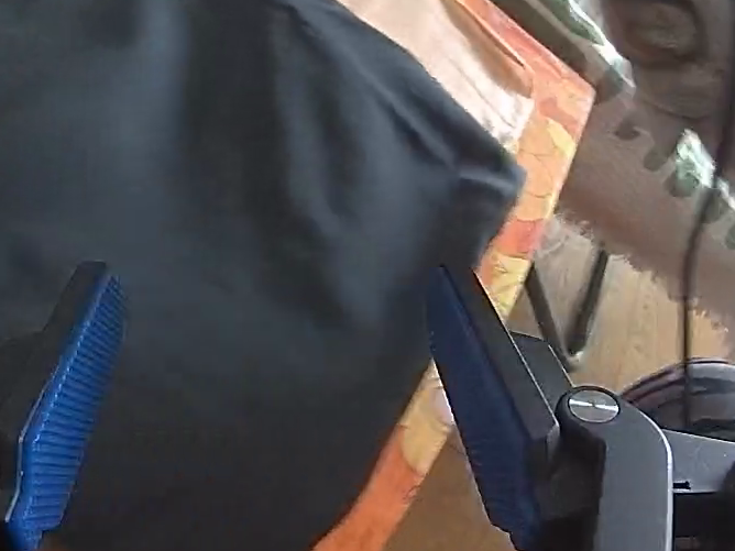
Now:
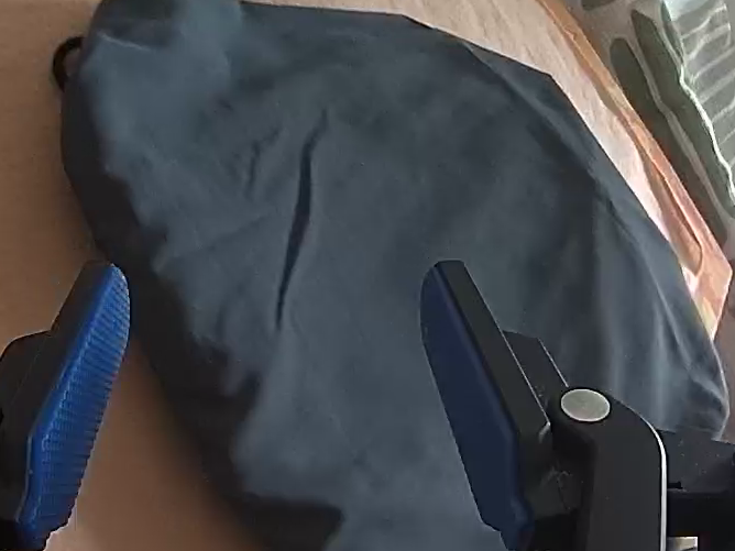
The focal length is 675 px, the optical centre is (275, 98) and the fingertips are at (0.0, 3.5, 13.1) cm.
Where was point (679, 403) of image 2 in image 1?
[433, 201]
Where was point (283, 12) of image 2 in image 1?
out of view
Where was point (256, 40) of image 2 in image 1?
out of view
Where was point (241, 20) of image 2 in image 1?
out of view
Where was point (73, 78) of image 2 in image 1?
out of view
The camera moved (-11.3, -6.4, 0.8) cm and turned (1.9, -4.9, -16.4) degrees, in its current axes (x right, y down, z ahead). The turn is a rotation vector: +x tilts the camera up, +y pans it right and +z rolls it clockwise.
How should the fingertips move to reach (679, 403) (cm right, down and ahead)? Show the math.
Same point in image 1: (433, 201)
Lens distortion: too large to triangulate
Depth ≈ 24.1 cm
Right of the camera ≈ 18.2 cm
Down from the camera ≈ 13.7 cm
From the fingertips = (right, down, depth) - fingertips = (18.2, 13.7, 24.1) - (0.0, 3.5, 13.1) = (18.2, 10.2, 11.0) cm
Would closing now pinch that exact spot? no
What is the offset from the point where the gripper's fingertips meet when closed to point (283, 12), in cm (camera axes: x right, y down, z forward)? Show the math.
Same point in image 1: out of view, so can't triangulate
Depth ≈ 27.7 cm
Right of the camera = (x - centre x) * depth / focal length = (283 - 275) * 27.7 / 675 = 0.3 cm
Down from the camera = (y - centre y) * depth / focal length = (12 - 98) * 27.7 / 675 = -3.5 cm
From the fingertips = (right, down, depth) - fingertips = (0.3, -3.5, 27.7) - (0.0, 3.5, 13.1) = (0.3, -7.0, 14.6) cm
Would closing now pinch that exact spot? no
